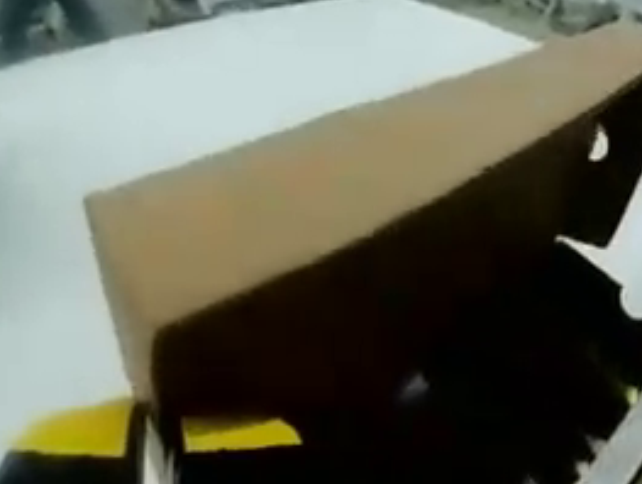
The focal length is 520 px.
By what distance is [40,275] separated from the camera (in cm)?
40.8

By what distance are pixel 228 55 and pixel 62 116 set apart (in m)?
0.326

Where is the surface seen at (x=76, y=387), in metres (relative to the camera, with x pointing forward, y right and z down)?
(0.328, -0.165, 0.108)

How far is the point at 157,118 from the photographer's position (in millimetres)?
652

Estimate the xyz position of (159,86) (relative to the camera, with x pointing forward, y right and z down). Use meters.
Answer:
(0.732, -0.240, -0.236)

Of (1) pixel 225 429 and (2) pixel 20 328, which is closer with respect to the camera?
(1) pixel 225 429

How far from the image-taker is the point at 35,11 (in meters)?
2.260

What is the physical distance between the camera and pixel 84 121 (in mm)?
641

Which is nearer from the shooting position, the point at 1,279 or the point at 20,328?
the point at 20,328

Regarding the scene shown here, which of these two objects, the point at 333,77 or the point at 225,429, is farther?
the point at 333,77

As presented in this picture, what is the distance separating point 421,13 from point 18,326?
105.5 cm

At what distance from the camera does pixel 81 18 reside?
95.44 inches

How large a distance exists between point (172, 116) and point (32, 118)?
0.212 metres

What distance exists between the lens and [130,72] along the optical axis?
78.0cm

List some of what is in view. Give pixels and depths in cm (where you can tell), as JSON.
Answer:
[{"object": "open box", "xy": [530, 429], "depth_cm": 27.2}, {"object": "lid", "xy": [384, 209]}]

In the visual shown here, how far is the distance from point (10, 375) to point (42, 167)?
308 mm

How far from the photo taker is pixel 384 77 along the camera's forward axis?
2.579ft

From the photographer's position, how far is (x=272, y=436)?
0.312 feet
